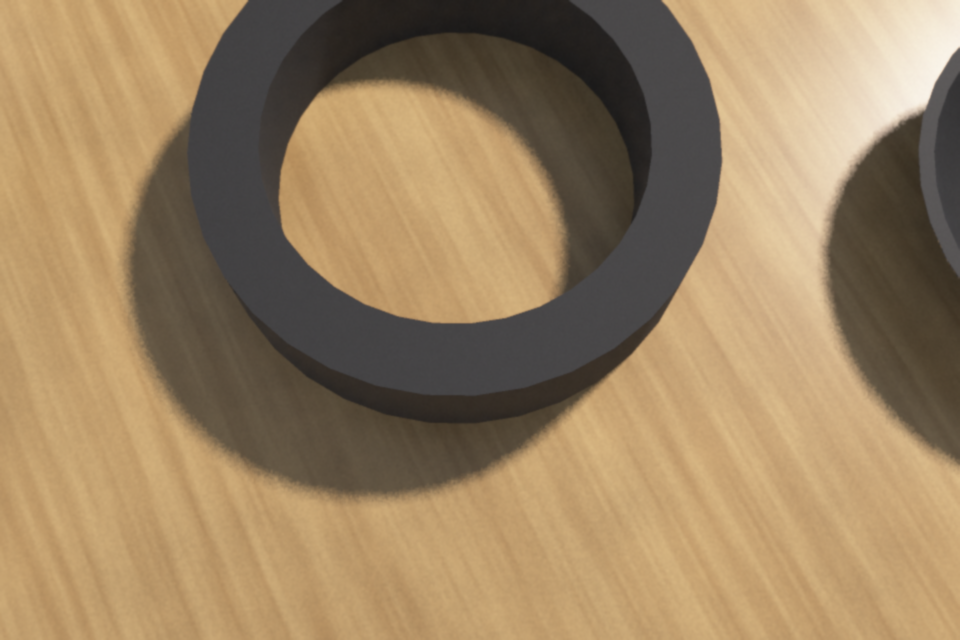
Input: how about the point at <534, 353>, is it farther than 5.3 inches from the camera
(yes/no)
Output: Yes.
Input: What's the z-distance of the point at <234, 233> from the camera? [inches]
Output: The depth is 8.0 inches.
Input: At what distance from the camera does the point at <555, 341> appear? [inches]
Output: 7.8 inches.
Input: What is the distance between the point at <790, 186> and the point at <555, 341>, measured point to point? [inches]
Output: I'd say 2.8 inches.
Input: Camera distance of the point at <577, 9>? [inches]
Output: Approximately 8.7 inches.
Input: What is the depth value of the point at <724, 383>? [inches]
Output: 8.7 inches, roughly.
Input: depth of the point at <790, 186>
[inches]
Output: About 9.2 inches from the camera.
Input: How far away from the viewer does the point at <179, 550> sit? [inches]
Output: 8.3 inches or so.
